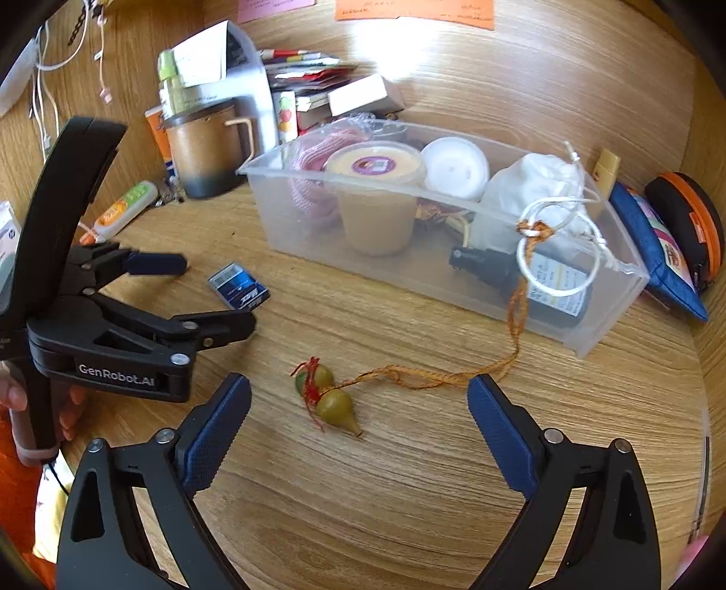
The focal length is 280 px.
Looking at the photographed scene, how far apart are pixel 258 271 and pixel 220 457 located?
151 millimetres

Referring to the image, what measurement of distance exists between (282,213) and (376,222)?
0.072m

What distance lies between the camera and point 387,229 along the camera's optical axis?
15.3 centimetres

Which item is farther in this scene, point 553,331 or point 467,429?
point 553,331

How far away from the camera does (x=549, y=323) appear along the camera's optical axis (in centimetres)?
14.4

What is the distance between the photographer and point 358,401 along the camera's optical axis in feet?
0.445

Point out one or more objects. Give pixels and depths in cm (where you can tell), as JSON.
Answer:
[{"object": "green-yellow gourd charm", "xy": [329, 400], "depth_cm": 12.0}, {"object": "orange-rimmed case", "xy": [690, 227]}, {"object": "clear bin", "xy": [604, 327]}]

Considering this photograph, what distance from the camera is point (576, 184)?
11.8cm

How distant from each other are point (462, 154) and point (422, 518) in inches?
10.04

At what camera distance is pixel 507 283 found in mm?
141

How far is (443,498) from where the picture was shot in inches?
3.95

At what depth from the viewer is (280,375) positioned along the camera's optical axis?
0.478ft

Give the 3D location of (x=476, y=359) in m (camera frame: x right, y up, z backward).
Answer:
(0.068, -0.033, -0.149)

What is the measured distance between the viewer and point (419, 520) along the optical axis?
0.094 m

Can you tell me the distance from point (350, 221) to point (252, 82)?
0.246 meters

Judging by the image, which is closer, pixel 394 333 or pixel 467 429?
pixel 467 429

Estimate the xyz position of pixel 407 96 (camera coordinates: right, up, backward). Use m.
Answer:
(0.067, 0.276, -0.299)

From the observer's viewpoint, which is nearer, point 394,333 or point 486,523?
point 486,523
